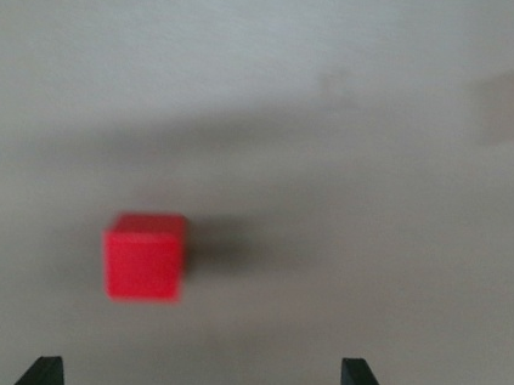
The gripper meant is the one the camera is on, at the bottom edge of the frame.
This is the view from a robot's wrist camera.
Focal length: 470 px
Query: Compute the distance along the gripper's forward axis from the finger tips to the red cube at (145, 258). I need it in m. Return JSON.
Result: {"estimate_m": 0.146}
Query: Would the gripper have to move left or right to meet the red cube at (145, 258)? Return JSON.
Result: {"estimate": "left"}
